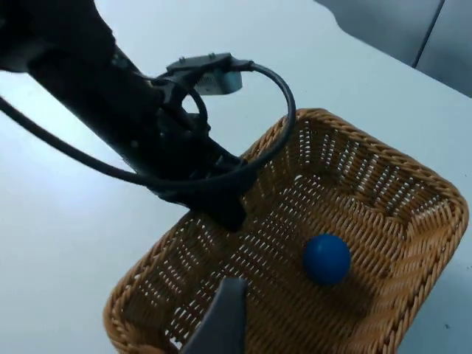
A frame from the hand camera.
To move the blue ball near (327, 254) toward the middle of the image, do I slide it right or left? Left.
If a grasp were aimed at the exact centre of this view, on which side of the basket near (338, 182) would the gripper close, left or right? Left.
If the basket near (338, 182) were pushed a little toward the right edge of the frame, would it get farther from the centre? Yes.
